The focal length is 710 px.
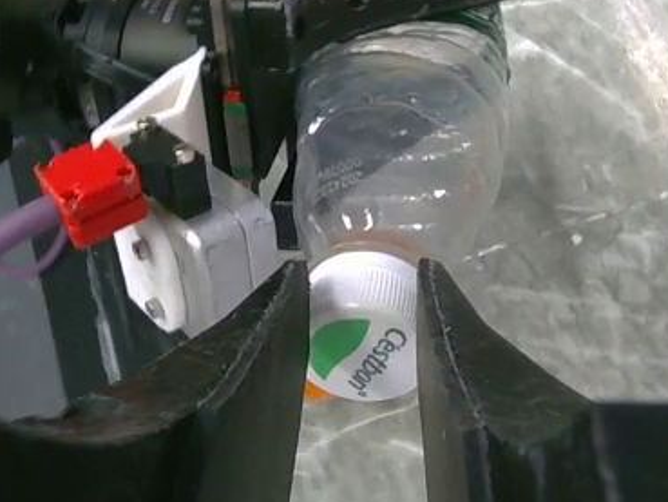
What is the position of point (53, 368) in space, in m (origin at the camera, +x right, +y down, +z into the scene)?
(-0.220, 0.091, 0.587)

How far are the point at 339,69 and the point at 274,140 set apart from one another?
0.101 feet

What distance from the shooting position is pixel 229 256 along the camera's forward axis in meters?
0.183

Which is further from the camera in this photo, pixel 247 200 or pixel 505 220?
pixel 505 220

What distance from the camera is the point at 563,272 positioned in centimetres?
41.7

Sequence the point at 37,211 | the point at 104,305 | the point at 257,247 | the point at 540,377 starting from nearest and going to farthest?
the point at 540,377 < the point at 37,211 < the point at 257,247 < the point at 104,305

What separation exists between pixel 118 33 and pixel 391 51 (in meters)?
0.093

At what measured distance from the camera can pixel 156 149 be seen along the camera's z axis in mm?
176

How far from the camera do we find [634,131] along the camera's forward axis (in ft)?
1.303

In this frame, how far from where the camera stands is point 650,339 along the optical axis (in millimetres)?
396

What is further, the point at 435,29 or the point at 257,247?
the point at 435,29

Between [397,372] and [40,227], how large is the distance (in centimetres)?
8.8

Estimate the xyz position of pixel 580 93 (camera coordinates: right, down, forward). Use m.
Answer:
(0.147, -0.094, 0.410)

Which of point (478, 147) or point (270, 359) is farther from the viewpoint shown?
point (478, 147)

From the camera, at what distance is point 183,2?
0.243 m

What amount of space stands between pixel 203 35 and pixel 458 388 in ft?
0.533

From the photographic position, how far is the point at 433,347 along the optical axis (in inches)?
3.98

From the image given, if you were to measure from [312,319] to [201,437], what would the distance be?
84mm

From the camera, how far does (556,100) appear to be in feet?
1.365

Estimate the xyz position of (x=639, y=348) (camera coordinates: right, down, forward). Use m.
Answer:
(0.174, 0.056, 0.399)

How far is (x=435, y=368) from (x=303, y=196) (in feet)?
0.343

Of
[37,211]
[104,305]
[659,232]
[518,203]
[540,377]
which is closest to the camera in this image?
[540,377]

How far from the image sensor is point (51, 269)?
1.921 feet
